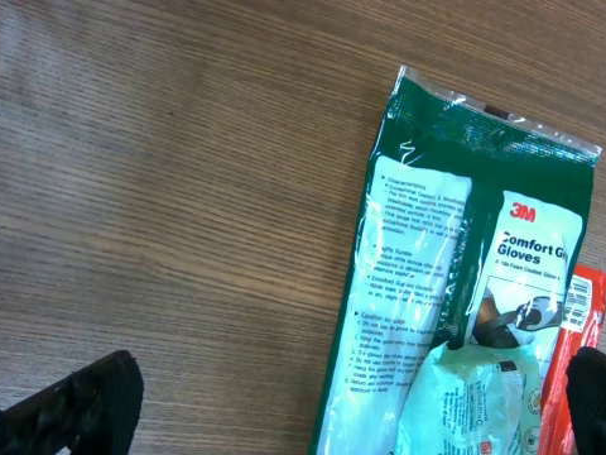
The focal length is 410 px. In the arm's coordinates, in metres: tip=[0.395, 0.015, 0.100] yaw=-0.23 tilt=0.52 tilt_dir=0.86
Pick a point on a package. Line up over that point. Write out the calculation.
Package: pixel (479, 187)
Where the gripper would land: (297, 297)
Error right in the image ~ 0.092 m
Error up in the image ~ 0.056 m
Image right, in the arm's axes = (cos(yaw), sin(yaw)) = (cos(-0.23), sin(-0.23)) = (0.974, -0.228)
Image up, in the arm's axes = (-sin(yaw), cos(yaw)) = (0.228, 0.974)
Move = error right * image right + error up * image up = 0.092 * (0.974, -0.228) + 0.056 * (0.228, 0.974) = (0.102, 0.034) m
Target = tip + move = (0.395, 0.015) + (0.102, 0.034) = (0.497, 0.049) m
Length of the move = sqrt(0.102**2 + 0.034**2) = 0.108 m
Lined up to begin with (within 0.02 m)? 0.108 >= 0.02, so no
